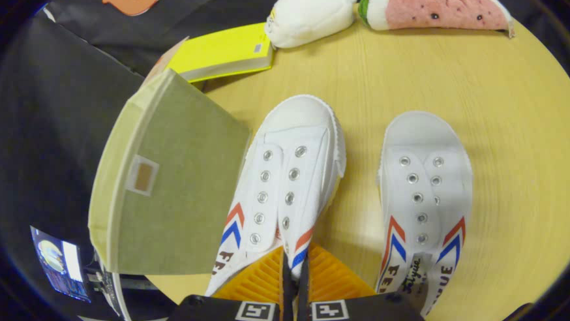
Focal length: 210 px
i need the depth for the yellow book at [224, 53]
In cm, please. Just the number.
36.3

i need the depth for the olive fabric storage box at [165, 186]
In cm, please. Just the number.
20.7

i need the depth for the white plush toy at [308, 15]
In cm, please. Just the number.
25.6

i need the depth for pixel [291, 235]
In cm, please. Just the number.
12.4

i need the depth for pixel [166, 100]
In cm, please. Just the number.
20.2

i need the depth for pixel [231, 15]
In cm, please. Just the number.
51.9

